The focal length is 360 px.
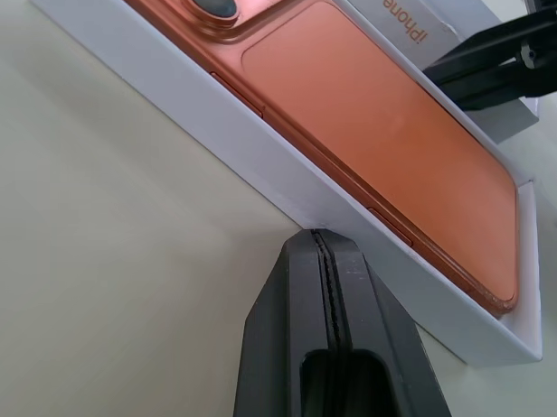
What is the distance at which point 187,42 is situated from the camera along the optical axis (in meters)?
0.088

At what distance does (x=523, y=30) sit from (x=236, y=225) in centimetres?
13.2

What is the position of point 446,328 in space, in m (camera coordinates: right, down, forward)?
(0.049, 0.035, 0.103)

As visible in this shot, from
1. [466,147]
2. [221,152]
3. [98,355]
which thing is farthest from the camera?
[466,147]

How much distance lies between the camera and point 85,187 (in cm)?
8.7

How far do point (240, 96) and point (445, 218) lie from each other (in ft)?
0.222

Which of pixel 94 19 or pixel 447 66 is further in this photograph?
pixel 447 66

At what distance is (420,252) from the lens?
0.314ft

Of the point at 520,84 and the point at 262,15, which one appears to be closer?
the point at 262,15

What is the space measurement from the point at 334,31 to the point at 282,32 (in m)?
0.027

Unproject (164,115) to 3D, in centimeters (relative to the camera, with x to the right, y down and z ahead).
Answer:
(-3.2, -2.6, 10.0)

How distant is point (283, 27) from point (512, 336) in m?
0.110

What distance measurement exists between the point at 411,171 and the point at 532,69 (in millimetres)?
81

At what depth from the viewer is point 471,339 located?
0.333 feet

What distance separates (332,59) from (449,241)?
67 millimetres

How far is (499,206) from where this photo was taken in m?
0.128

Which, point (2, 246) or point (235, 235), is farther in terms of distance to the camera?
point (235, 235)

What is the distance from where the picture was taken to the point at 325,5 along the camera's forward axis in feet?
0.426

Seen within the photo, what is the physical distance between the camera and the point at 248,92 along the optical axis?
0.090 m

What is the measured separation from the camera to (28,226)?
0.258ft

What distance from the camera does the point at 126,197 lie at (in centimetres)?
9.0

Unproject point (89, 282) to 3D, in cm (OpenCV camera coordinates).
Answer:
(-4.2, 1.7, 7.9)

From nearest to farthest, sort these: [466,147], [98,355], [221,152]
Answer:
[98,355] → [221,152] → [466,147]
